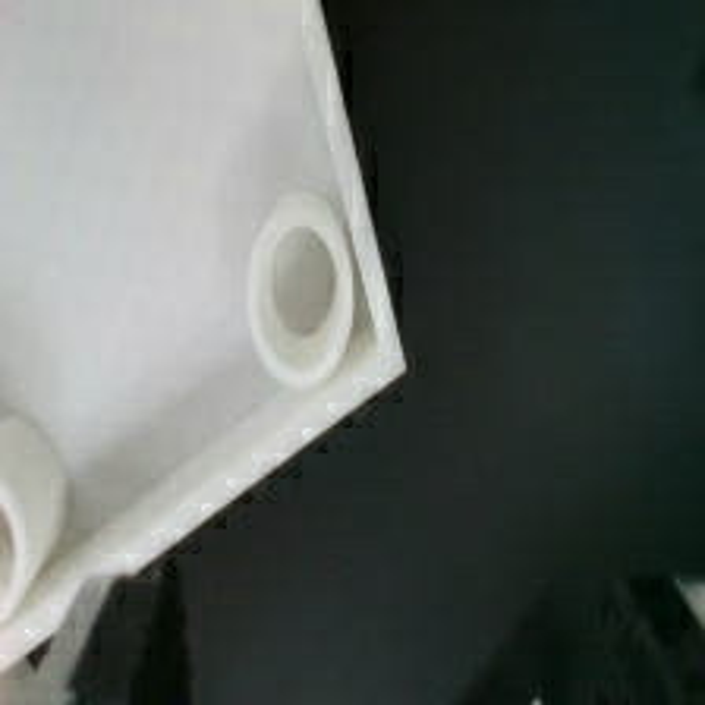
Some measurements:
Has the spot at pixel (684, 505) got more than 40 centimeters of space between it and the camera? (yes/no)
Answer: no
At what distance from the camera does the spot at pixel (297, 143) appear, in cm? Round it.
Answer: Estimated at 17 centimeters.
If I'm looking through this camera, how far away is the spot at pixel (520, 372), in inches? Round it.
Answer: About 7 inches from the camera.
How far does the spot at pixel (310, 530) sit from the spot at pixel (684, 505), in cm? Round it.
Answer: I get 15 centimeters.
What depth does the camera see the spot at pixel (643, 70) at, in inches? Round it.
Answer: Roughly 7 inches.
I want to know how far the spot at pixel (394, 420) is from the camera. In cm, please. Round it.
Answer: 19 centimeters, roughly.
